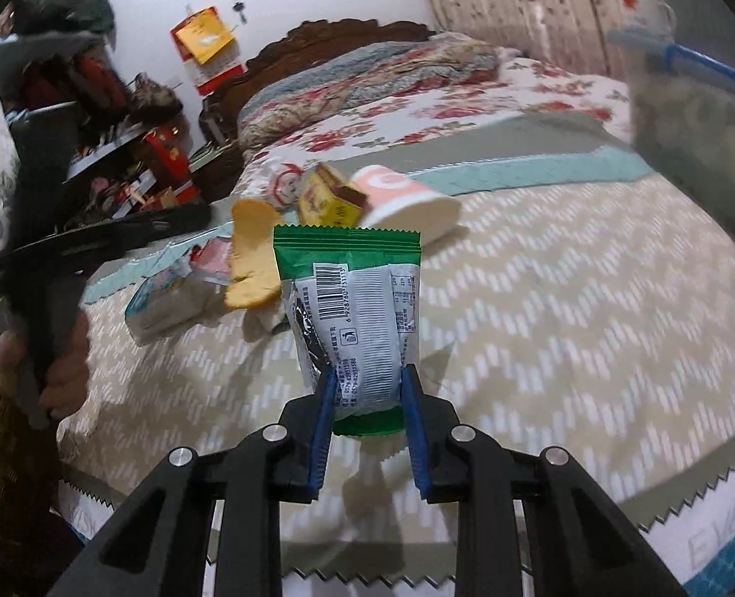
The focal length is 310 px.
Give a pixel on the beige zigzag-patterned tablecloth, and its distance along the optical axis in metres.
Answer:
(569, 331), 0.149 metres

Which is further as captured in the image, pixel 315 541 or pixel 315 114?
pixel 315 114

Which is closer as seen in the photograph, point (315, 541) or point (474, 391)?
point (315, 541)

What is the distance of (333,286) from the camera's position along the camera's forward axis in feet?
0.406

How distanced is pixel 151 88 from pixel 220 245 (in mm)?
2256

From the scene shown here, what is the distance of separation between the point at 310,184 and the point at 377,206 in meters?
0.102

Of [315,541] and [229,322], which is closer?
[315,541]

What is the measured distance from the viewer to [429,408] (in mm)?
91

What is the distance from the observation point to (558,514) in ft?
0.149

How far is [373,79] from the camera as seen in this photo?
127.7 cm

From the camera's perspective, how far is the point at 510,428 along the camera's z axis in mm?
125

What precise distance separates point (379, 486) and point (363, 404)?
0.148 feet

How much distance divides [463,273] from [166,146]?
2219mm

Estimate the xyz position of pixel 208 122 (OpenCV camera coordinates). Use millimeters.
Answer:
(-1142, -1275, 1778)

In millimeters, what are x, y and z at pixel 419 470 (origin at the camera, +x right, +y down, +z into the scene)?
(14, 45, 72)

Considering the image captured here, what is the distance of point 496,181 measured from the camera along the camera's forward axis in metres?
0.295

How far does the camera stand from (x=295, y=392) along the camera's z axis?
0.175 meters

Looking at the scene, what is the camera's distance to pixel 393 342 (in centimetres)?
12.2
